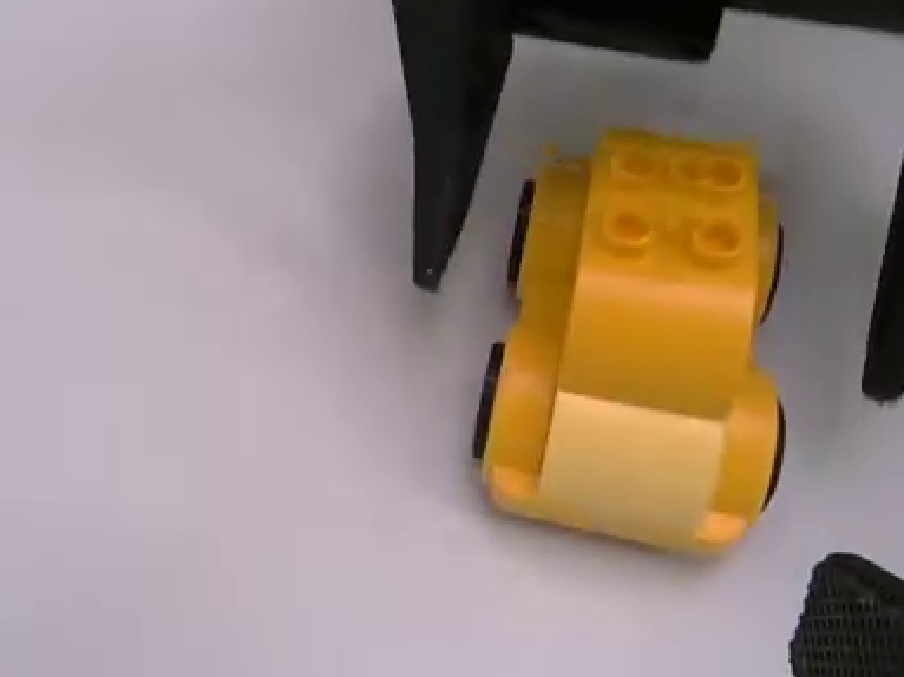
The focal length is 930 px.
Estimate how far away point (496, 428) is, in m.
0.187
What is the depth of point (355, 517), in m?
0.206
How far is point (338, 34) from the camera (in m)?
0.298
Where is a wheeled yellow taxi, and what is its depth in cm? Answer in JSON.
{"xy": [664, 336], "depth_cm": 16.6}
